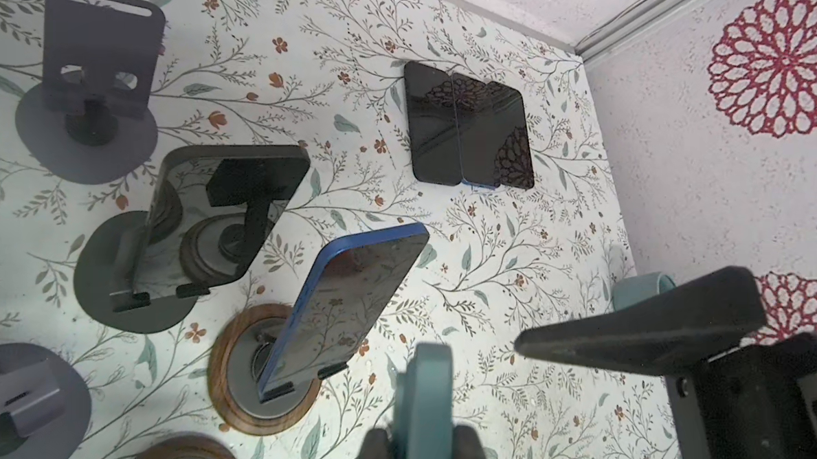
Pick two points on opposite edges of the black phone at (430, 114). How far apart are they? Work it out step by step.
Actual size ≈ 14.2 cm
Edge pixels: (426, 65), (437, 183)
Size in the image = sqrt((437 - 426)^2 + (183 - 65)^2) = 119 px
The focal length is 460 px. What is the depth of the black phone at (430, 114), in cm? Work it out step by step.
Distance = focal length * actual size / size in the image = 460 * 14.2 / 119 = 54.9 cm
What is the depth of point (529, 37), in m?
0.766
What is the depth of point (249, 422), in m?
0.343
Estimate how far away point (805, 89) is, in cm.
66.1
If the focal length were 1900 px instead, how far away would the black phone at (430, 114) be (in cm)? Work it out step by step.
Distance = focal length * actual size / size in the image = 1900 * 14.2 / 119 = 226.7 cm
